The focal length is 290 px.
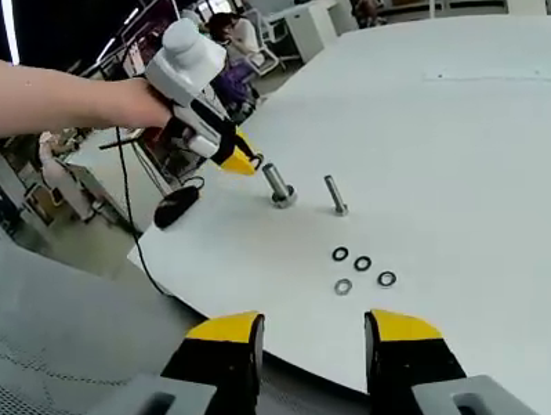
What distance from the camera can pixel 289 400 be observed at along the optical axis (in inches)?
8.84

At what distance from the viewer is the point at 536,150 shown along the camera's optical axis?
263 mm

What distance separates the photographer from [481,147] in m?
0.321

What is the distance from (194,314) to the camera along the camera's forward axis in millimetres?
356

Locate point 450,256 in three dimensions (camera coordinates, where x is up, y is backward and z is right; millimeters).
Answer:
(-53, -251, 175)

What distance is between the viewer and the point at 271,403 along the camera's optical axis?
229mm

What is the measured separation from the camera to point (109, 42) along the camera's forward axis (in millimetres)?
4271

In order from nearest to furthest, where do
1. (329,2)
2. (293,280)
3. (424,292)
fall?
(424,292), (293,280), (329,2)

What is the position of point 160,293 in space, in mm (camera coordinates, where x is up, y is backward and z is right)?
(-132, -400, -174)

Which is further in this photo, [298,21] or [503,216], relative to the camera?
[298,21]

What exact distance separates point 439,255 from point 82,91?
41.7 cm

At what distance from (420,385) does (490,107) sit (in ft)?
1.594

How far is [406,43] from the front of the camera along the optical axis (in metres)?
0.708

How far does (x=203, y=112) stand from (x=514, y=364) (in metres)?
0.415

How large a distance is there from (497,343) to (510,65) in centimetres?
57.7

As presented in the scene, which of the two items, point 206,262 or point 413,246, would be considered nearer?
point 413,246

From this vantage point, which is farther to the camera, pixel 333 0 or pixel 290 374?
pixel 333 0

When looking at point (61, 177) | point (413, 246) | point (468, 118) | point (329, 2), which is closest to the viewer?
point (413, 246)

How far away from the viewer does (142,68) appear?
0.890m

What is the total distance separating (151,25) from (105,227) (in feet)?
6.954

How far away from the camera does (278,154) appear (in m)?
0.542

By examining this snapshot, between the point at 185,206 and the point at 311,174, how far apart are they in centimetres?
25.7

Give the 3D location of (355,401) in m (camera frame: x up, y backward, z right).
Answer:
(-0.168, -0.199, 0.063)
